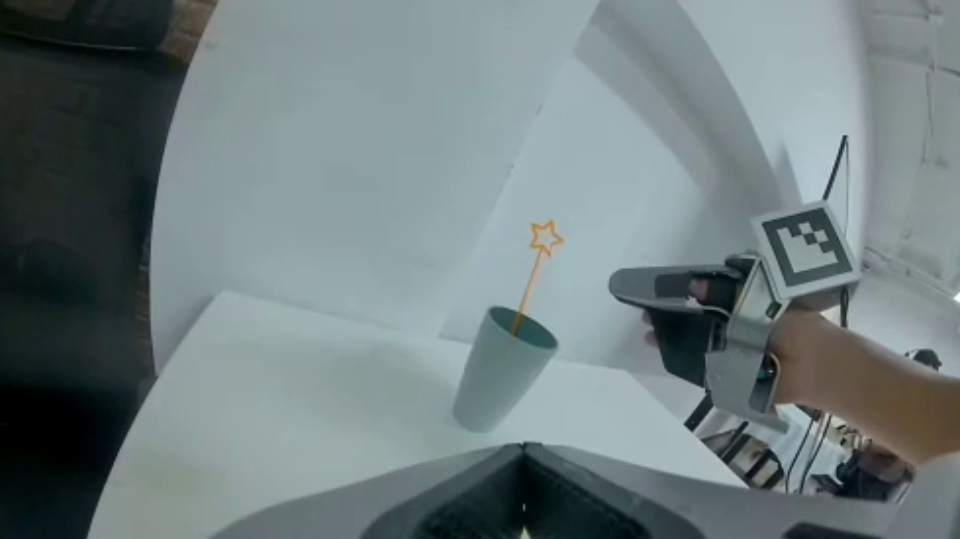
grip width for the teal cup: 2.6 inches
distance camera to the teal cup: 10.2 inches
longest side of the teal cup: 5.3 inches
